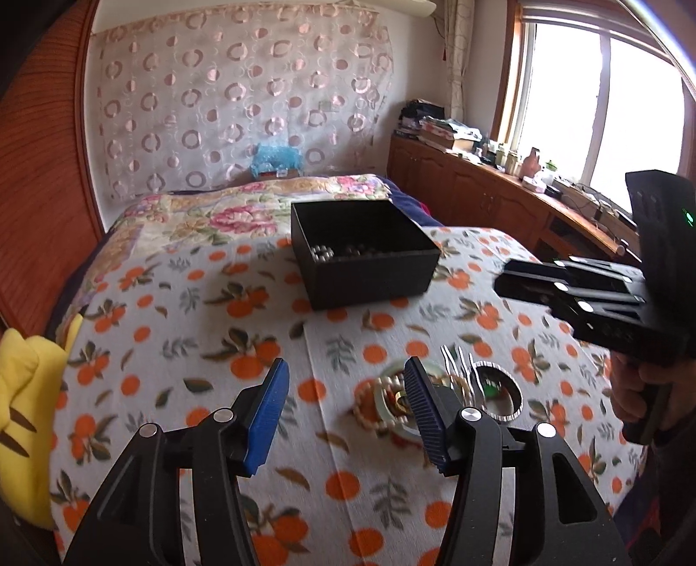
Is pixel (498, 201) at less than 290 centimeters from the camera? (Y/N) Y
Please compute the straight-line distance between pixel (142, 157) and pixel (542, 223). Use centimeters. Number only. 257
Camera distance of pixel (332, 385) in centimeters? Number only. 19
